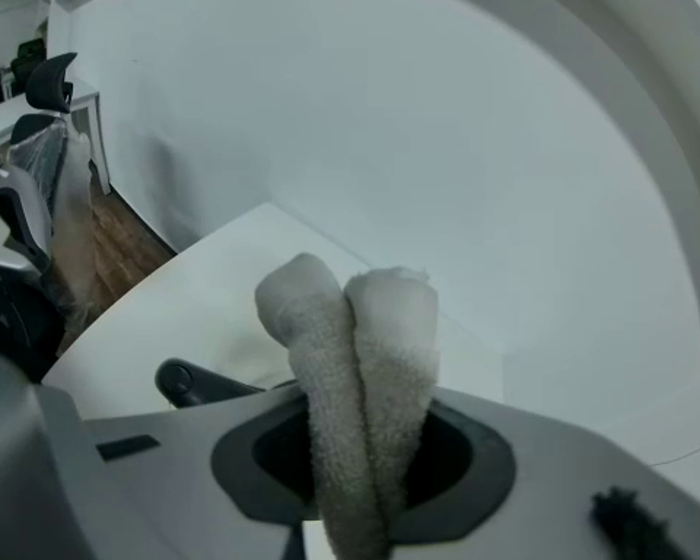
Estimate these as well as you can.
Seen from the camera, the spot at pixel (x=187, y=261) lies at a depth of 37.1 cm.
The direct distance between the spot at pixel (x=549, y=127) and the spot at pixel (x=215, y=350) works out to 61.8 cm.
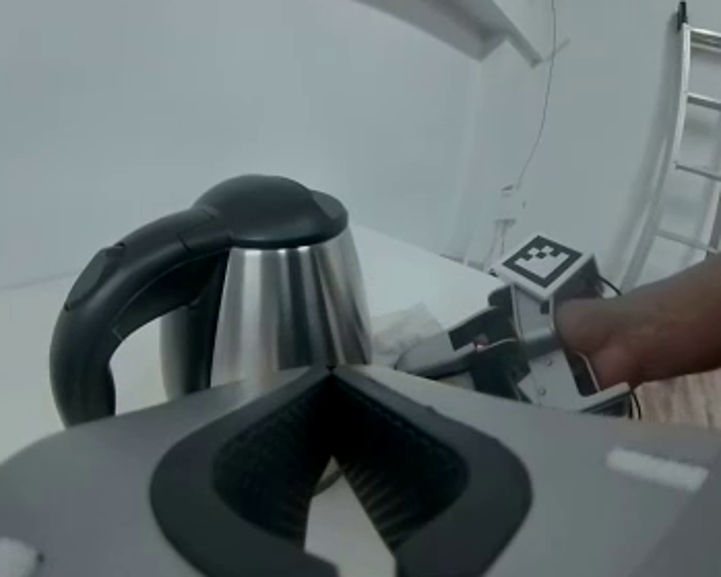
Seen from the camera, the spot at pixel (x=255, y=116) lies at a depth of 51.0 cm.
The direct distance between the spot at pixel (x=91, y=228) and the spot at pixel (x=52, y=139) works out to 15.2 cm.
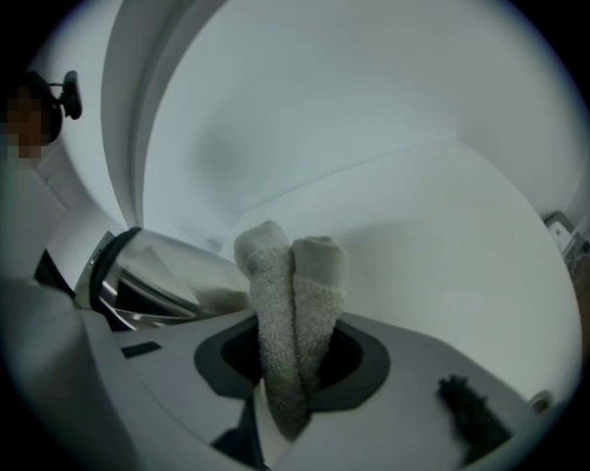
Seen from the camera, the spot at pixel (x=419, y=279) lies at a depth of 12.7 cm.
The direct distance between the spot at pixel (x=419, y=279) and the spot at pixel (x=325, y=140) works out to 34.5 cm.
